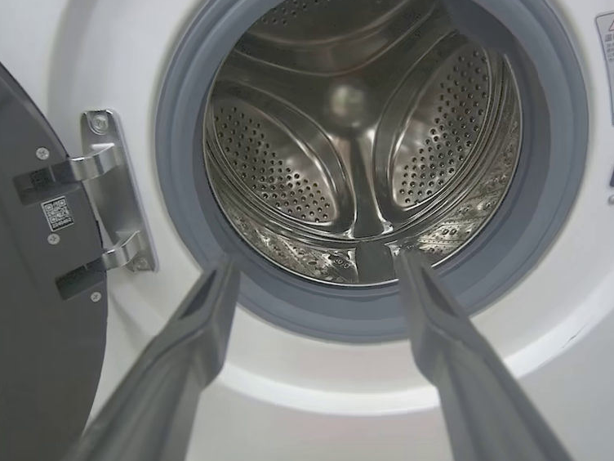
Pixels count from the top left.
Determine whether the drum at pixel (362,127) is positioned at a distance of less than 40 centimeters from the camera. No
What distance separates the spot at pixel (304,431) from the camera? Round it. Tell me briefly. 43 centimeters.
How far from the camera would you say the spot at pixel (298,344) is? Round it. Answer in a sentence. I'd say 41 centimeters.
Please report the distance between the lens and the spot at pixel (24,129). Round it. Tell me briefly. Looks like 25 centimeters.
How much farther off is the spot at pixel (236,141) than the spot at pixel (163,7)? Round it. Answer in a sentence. It's 45 centimeters deeper.
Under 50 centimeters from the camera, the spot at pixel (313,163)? No
